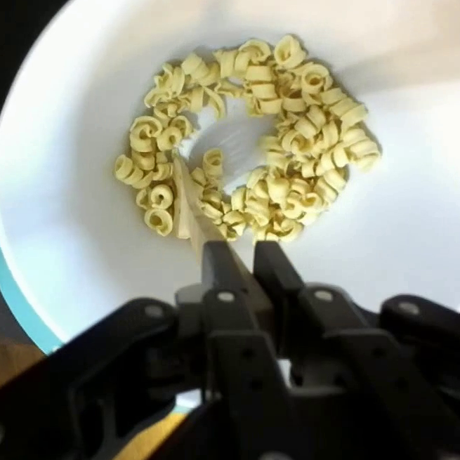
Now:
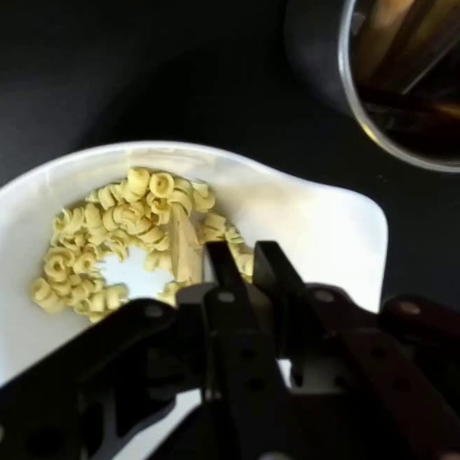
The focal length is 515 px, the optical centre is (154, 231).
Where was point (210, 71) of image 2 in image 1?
out of view
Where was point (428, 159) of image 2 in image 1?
out of view
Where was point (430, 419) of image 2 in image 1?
on the gripper
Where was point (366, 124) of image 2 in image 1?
out of view
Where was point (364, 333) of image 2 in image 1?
on the gripper
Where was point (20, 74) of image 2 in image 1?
out of view
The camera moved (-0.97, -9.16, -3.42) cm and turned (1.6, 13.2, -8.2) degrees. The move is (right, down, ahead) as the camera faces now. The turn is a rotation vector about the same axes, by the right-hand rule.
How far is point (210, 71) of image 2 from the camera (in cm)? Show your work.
In image 1: out of view, so can't triangulate
Estimated depth ~ 41.7 cm
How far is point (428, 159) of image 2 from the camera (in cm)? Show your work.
In image 1: out of view, so can't triangulate
Estimated depth ~ 27.7 cm
